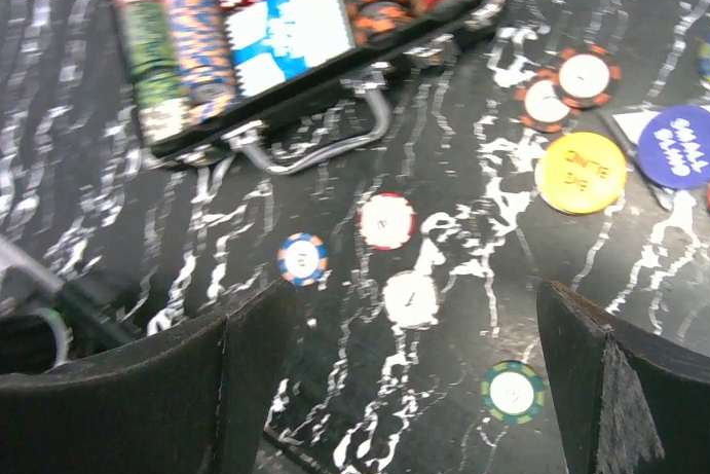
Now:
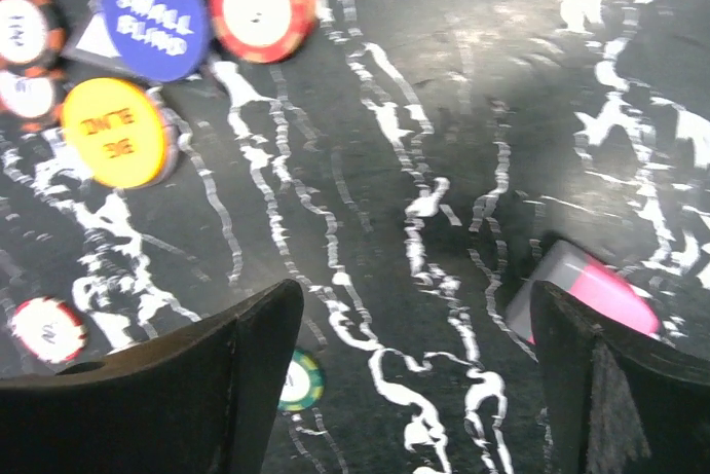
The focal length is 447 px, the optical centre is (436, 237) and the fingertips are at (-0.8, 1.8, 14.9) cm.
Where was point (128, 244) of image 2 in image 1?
[502, 225]
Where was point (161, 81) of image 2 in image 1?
[646, 176]
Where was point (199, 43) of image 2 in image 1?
[698, 182]
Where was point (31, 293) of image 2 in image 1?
[401, 192]
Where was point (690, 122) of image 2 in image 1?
out of view
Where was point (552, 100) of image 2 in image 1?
out of view
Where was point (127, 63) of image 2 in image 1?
[638, 152]
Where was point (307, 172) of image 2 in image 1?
[673, 295]
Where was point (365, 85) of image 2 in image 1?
out of view
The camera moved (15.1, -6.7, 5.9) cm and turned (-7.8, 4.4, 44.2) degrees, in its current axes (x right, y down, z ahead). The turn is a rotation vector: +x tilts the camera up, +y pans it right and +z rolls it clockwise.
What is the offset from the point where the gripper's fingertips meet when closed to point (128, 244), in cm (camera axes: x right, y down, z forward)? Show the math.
Same point in image 1: (502, 225)
Lens distortion: small
With the camera's turn undone = (502, 225) rotated by (7.8, -4.4, -44.2) degrees = (422, 139)
Disparity in x = 422 - 128 = 294 px
Pixels from centre = 422 - 436 = -14 px
Depth = (focal length * move right - pixels from centre * move ahead) / disparity = (447 * 15.1 - (-14) * 5.9) / 294 = (6749.7 - (-82.6)) / 294 = 6832.3 / 294 = 23.2 cm
Right of the camera ~ -16.2 cm
Down from the camera ~ 0.3 cm
Offset = (right, down, depth) - fingertips = (-16.2, 0.3, 23.2) - (-0.8, 1.8, 14.9) = (-15.4, -1.5, 8.3) cm
Would closing now pinch that exact spot? no
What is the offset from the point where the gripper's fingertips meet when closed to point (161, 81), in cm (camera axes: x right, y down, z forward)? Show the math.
Same point in image 1: (646, 176)
Lens distortion: small
With the camera's turn undone = (646, 176) rotated by (7.8, -4.4, -44.2) degrees = (492, -1)
Disparity in x = 492 - 161 = 331 px
Pixels from centre = 492 - 436 = 56 px
Depth = (focal length * move right - pixels from centre * move ahead) / disparity = (447 * 15.1 - 56 * 5.9) / 331 = (6749.7 - 330.4) / 331 = 6419.3 / 331 = 19.4 cm
Right of the camera ~ -12.1 cm
Down from the camera ~ -6.9 cm
Offset = (right, down, depth) - fingertips = (-12.1, -6.9, 19.4) - (-0.8, 1.8, 14.9) = (-11.3, -8.7, 4.5) cm
Would closing now pinch that exact spot? no
